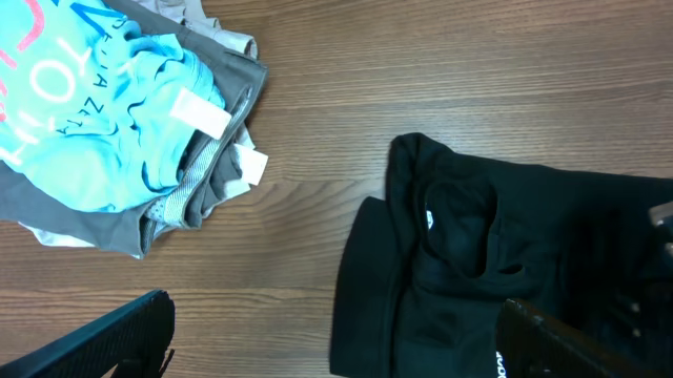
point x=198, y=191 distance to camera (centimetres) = 34.0
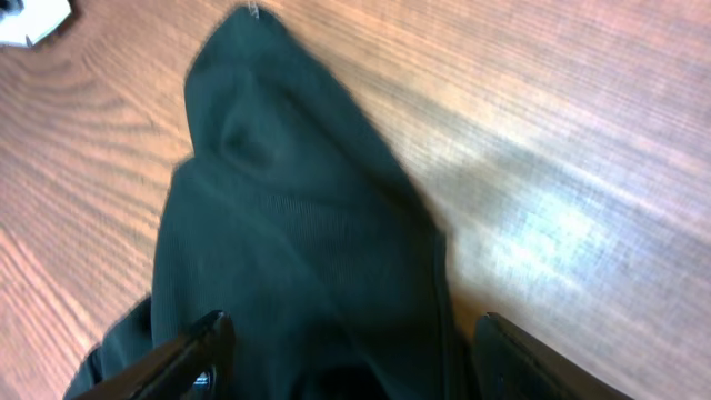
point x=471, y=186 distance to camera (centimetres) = 16.2
